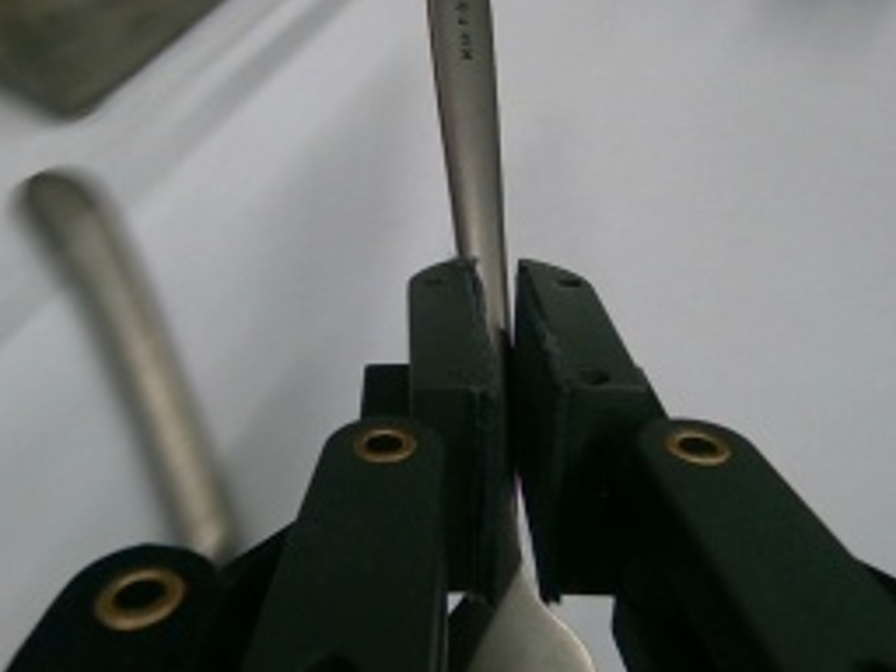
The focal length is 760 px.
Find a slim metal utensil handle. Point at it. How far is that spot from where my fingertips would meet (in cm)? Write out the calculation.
Where the fingertips would meet: at (491, 326), depth ≈ 11.4 cm
Slim metal utensil handle: at (78, 229), depth ≈ 18.1 cm
Forward = object depth − fingertip depth = 18.1 − 11.4 = 6.7 cm
Right of the fingertips ≈ -9.3 cm
Down from the fingertips ≈ -1.9 cm
Distance = √(forward² + right² + down²) = √(6.7² + (-9.3)² + (-1.9)²) = 11.6 cm
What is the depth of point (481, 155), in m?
0.129
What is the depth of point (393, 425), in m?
0.074
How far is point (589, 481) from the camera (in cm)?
7.9
